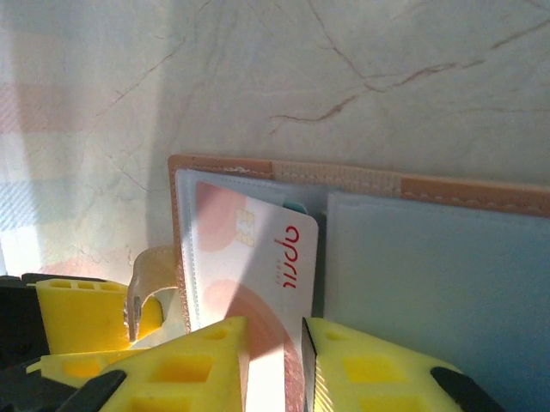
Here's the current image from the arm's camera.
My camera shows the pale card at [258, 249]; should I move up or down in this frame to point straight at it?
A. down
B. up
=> B. up
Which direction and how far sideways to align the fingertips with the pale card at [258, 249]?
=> 0.5 cm to the left
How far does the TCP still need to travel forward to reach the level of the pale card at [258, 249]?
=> 1.6 cm
